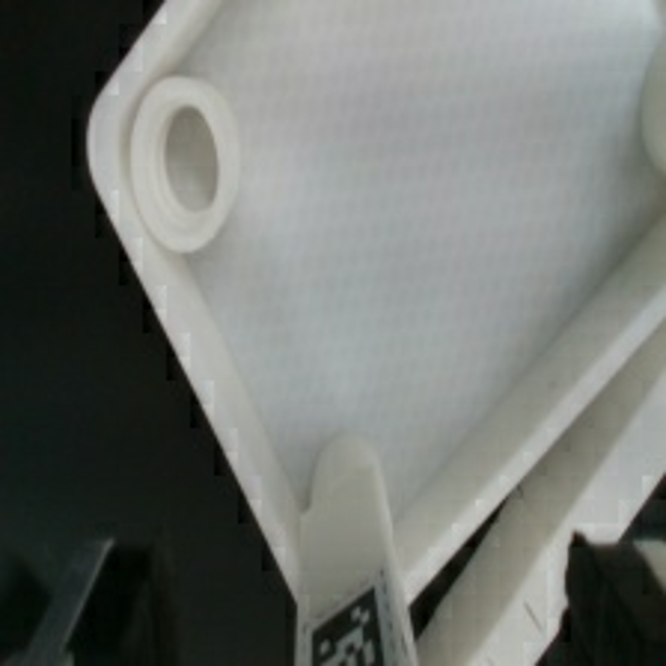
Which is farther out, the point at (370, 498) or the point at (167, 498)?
Looks like the point at (167, 498).

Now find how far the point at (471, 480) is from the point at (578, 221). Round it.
My estimate is 7 centimeters.

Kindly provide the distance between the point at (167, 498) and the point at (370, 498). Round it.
They're about 9 centimeters apart.

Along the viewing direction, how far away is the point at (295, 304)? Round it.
Roughly 20 centimeters from the viewpoint.

